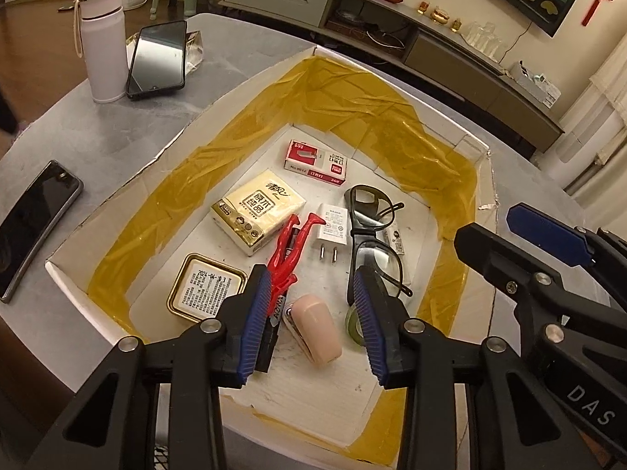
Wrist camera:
Relative to the white bottle located at (99, 27), is the camera's pointing error a rightward one?
A) no
B) yes
B
A list sorted from nearest to farthest from the camera puts the white bottle located at (99, 27) before the phone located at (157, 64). Is that order wrong or correct?
A) correct
B) wrong
A
First claim: the phone is nearer the camera than the white bottle located at (99, 27). Second claim: the white bottle located at (99, 27) is nearer the camera than the phone. Which is true, the first claim or the second claim?
A) the first claim
B) the second claim
B
Where, right or left, would the phone be in a left-right mirrored copy of the picture?
A) left
B) right
B
